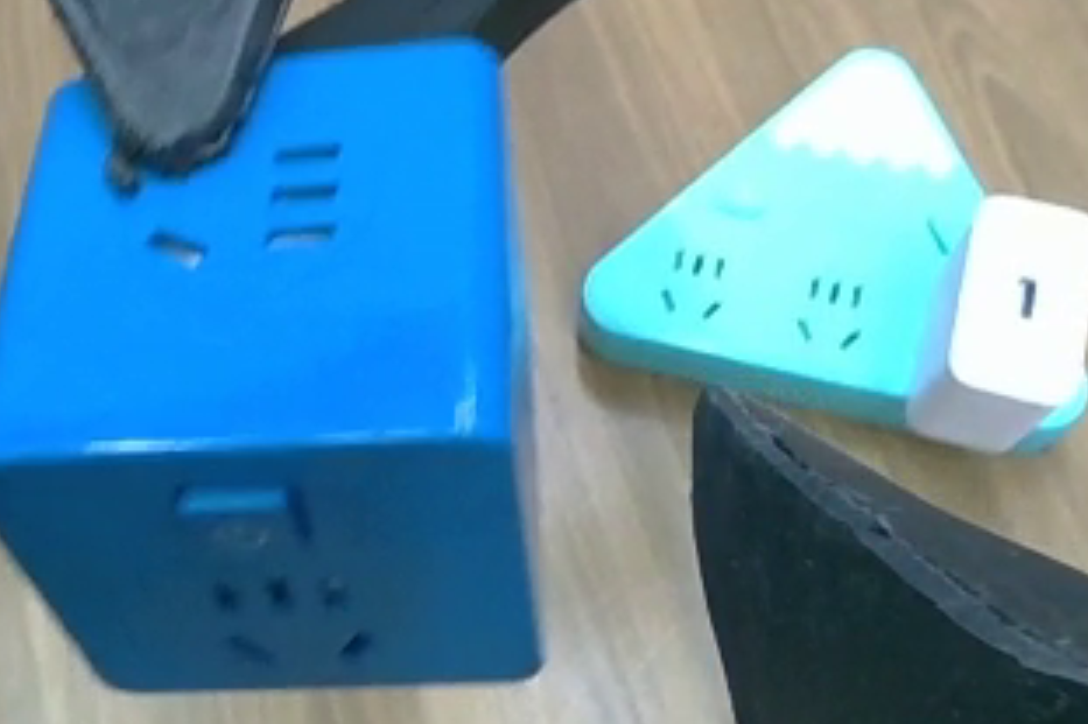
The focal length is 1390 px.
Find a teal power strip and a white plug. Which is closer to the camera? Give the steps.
Teal power strip: pixel (781, 285), depth: about 42.6 cm
White plug: pixel (1009, 337), depth: about 35.4 cm
Depths: 35.4 < 42.6
Answer: white plug
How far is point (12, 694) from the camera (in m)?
0.413
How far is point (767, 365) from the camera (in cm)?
41.8
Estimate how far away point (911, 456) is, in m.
0.428
